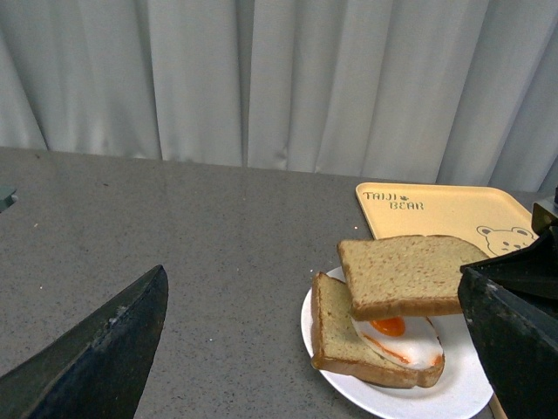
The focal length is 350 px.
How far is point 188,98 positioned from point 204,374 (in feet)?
1.681

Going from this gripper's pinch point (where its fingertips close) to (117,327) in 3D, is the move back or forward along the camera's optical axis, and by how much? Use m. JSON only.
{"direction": "back", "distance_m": 0.029}

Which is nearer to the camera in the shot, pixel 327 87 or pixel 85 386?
pixel 85 386

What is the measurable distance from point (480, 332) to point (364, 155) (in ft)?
2.127

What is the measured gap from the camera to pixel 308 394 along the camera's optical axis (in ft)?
1.105

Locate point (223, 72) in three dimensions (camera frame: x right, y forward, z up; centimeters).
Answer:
(-10.0, 63.3, 26.0)

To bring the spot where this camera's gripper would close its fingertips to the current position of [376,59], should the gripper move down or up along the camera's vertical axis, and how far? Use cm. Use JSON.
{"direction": "up", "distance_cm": 28.5}

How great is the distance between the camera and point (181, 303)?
42.4cm

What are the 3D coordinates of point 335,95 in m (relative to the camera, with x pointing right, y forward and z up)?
(0.103, 0.634, 0.217)

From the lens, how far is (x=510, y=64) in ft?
1.955

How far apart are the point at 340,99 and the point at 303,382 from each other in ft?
1.593

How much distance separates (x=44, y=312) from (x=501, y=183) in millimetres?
843

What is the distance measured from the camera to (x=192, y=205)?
0.615 metres

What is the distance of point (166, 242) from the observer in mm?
525

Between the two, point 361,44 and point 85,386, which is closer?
point 85,386

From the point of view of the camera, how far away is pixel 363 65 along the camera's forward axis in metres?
0.601

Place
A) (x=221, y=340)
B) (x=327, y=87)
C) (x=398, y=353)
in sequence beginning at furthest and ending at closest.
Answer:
(x=327, y=87), (x=221, y=340), (x=398, y=353)

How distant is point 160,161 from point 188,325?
0.466 m

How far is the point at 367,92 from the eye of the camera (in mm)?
629

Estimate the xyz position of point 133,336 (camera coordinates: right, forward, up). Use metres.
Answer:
(-0.033, 0.080, -0.028)

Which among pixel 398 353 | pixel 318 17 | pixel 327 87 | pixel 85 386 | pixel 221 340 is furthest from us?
pixel 327 87

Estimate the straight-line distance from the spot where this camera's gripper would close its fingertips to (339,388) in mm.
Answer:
257

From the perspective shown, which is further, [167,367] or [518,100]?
[518,100]

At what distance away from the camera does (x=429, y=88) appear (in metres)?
0.624

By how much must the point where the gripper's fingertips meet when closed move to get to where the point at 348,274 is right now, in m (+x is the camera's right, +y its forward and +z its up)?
(0.062, 0.261, -0.044)

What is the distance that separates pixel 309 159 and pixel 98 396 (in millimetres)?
684

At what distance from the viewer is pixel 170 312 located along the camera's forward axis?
16.21 inches
